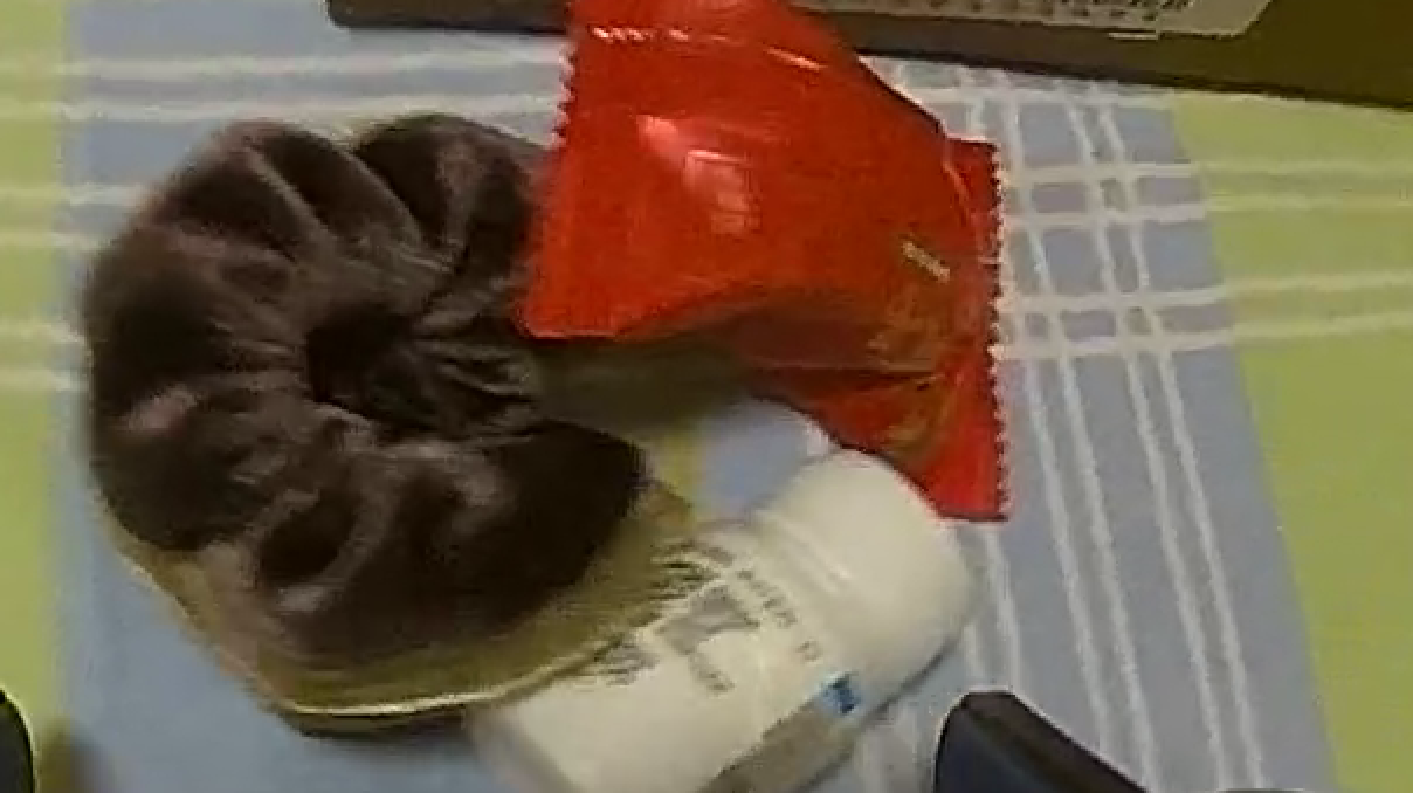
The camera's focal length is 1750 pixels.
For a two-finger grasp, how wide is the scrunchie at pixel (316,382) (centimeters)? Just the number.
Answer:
4.2
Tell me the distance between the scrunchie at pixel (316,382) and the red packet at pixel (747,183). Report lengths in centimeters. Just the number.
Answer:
4.6
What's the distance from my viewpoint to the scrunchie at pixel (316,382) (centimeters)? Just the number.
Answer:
15.9
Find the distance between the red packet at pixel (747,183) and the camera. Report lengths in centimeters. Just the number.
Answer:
17.0
